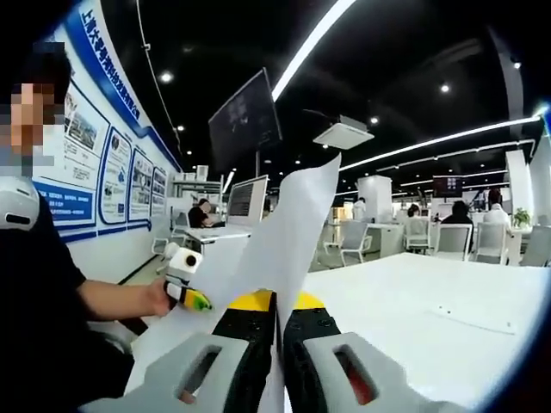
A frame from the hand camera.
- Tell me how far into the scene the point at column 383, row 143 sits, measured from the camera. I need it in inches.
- 141.5 in
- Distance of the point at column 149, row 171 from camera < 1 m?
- no
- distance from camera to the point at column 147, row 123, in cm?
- 219.7 cm
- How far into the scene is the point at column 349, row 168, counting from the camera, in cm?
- 526.4 cm
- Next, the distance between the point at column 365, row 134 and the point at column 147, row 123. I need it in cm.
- 383.8 cm
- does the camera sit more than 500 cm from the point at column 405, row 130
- no
